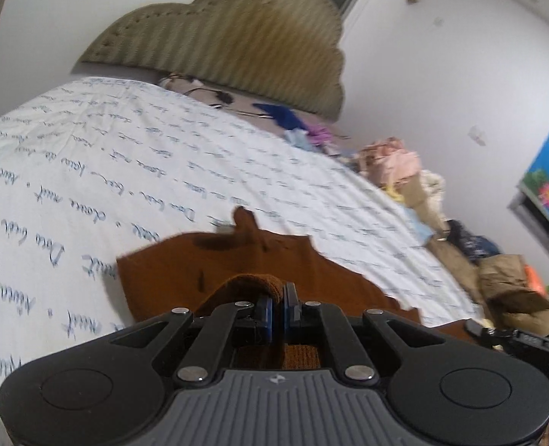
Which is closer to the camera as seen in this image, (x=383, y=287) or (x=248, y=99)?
(x=383, y=287)

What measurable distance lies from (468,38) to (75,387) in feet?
9.224

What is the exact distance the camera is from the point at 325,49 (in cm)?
164.5

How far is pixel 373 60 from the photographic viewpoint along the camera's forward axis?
2.152 m

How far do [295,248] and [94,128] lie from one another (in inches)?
15.46

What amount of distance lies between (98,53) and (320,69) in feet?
4.800

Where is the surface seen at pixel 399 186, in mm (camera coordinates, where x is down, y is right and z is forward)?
(-165, 563, 1201)

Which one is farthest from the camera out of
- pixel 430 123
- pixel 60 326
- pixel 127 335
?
pixel 430 123

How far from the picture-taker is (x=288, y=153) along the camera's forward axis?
750 mm

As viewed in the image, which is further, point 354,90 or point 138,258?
point 354,90

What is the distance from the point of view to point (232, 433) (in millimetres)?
43

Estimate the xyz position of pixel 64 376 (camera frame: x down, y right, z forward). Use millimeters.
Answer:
(38, -52, 49)

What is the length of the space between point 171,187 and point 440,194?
1160 mm

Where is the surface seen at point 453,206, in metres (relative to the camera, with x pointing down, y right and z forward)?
(-0.136, 1.469, 2.014)

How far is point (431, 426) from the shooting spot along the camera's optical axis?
0.039 metres

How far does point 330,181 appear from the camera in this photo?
0.780m

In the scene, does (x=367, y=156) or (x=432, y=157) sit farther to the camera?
(x=432, y=157)

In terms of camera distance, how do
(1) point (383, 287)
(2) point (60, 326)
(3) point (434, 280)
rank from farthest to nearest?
(3) point (434, 280)
(1) point (383, 287)
(2) point (60, 326)

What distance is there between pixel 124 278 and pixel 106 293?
24mm

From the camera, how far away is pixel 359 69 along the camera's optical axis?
2118mm

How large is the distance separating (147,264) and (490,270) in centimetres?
99.6

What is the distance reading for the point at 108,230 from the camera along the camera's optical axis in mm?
277

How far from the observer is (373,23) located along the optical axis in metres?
1.773
